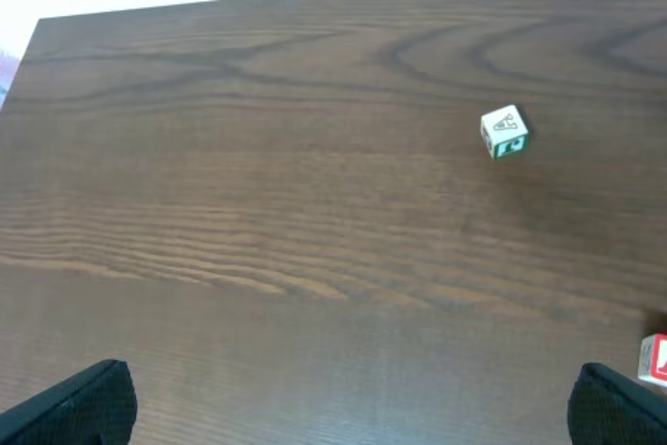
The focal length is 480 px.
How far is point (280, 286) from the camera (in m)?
0.436
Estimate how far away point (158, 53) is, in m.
0.581
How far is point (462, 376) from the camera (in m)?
0.370
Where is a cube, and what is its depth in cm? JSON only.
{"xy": [505, 131], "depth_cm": 39.7}
